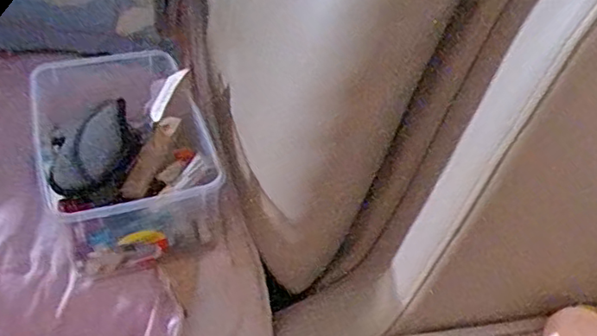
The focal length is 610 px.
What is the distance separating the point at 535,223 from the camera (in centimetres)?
47.9

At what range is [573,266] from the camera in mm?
515

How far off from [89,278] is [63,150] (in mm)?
151

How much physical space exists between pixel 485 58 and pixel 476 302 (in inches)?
8.13

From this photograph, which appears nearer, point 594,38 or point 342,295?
point 594,38

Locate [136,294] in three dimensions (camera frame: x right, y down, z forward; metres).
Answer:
(-0.152, 0.119, 0.573)

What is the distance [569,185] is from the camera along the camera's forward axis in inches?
18.16

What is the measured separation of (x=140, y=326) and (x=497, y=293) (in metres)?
0.33

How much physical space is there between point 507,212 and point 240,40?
0.51 metres

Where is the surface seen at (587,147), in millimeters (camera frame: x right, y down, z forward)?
(207, -15, 438)

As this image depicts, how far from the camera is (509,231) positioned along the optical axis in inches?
18.91

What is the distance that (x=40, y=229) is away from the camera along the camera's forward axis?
56.6cm

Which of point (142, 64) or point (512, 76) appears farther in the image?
point (142, 64)

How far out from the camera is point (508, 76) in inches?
16.42

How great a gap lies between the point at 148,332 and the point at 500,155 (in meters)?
0.36

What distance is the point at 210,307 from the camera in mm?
602

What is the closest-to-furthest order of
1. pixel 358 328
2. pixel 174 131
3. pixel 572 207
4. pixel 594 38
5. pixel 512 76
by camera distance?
pixel 594 38
pixel 512 76
pixel 572 207
pixel 358 328
pixel 174 131

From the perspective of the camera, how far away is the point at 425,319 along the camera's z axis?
20.56 inches

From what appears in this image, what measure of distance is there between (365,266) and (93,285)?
256 mm

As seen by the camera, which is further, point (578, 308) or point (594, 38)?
point (578, 308)

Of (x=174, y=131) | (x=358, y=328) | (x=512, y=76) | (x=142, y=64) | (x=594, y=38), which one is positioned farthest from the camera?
(x=142, y=64)

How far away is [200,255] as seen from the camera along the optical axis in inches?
23.55

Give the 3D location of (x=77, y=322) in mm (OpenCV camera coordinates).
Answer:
(-207, 145, 571)
